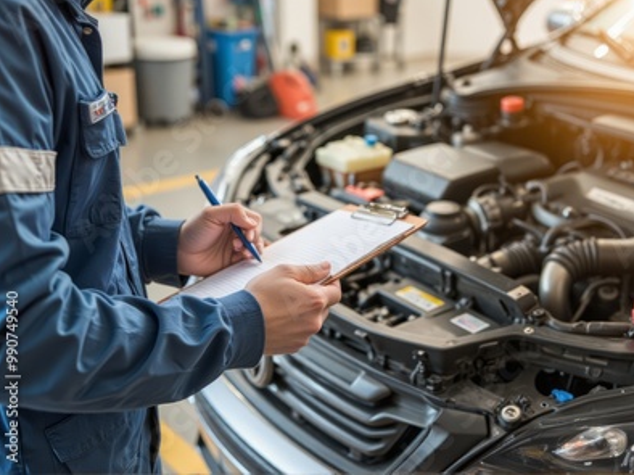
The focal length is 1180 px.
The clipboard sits 4.8 ft from the camera.
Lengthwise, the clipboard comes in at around 1.0 ft.
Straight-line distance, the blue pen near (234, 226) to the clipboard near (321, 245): 0.4 ft.
